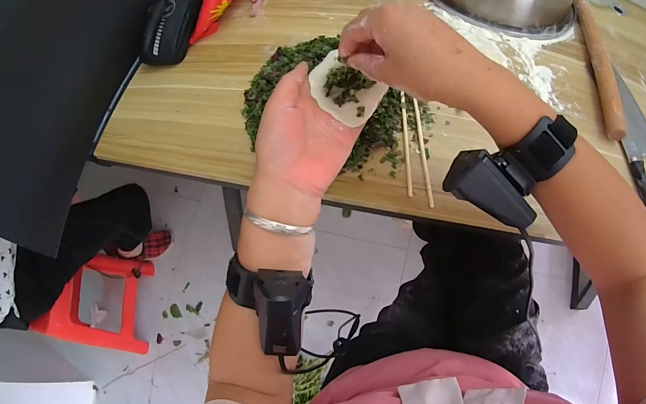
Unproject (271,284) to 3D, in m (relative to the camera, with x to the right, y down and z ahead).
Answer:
(-0.037, 0.057, 0.235)

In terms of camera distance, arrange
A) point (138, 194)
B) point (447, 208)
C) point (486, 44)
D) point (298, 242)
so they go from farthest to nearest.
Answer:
point (138, 194) > point (486, 44) > point (447, 208) > point (298, 242)

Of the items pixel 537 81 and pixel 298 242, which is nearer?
pixel 298 242

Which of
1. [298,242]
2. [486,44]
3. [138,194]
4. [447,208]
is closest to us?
[298,242]

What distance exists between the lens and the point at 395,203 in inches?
13.89

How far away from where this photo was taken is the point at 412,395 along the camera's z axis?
26.2cm

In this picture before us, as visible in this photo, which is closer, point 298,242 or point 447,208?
point 298,242

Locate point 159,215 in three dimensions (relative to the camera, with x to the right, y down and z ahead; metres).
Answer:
(-0.643, 0.049, 1.229)

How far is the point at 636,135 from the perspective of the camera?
1.049ft

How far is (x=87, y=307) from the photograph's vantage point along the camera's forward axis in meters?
1.083

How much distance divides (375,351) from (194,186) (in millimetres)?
998

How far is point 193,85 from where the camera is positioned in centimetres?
46.3

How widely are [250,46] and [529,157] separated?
42.3cm

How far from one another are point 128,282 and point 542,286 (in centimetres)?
136.4

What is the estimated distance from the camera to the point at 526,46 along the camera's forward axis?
1.301ft

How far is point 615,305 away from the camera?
7.56 inches

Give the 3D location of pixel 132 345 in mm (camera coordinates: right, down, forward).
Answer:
(-738, 516, 1053)

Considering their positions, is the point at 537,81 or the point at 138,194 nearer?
the point at 537,81

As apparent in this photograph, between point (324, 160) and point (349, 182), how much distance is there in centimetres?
9.7

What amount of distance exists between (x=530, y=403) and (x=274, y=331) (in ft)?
0.683

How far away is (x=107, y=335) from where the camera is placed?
1069mm

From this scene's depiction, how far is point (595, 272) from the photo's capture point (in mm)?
210

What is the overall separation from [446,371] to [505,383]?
7.9 cm
